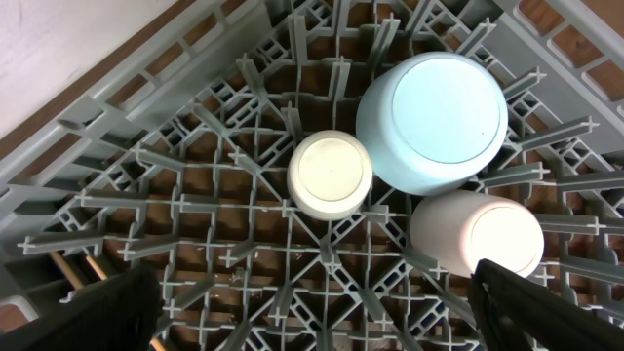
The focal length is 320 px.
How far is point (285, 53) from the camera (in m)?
0.330
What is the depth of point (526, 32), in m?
0.276
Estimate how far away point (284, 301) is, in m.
0.257
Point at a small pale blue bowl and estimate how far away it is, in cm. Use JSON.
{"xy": [431, 121], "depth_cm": 23.1}
